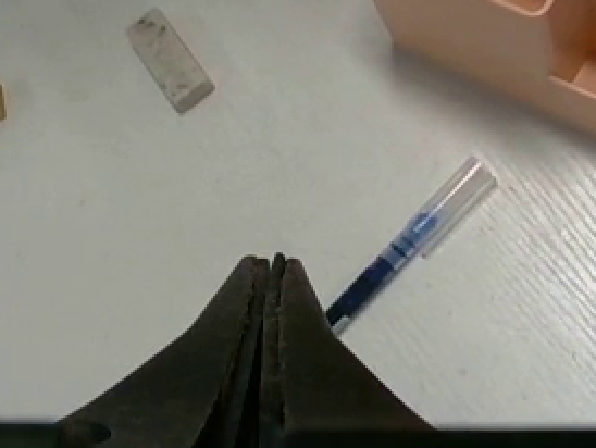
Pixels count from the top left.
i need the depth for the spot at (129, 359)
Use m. 0.385 metres
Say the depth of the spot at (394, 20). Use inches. 14.0 inches
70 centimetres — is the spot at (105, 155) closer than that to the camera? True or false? true
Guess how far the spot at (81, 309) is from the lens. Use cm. 40.1 centimetres
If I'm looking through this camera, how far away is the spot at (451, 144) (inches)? 14.3 inches
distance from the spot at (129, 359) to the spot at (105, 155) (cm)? 10.2 centimetres
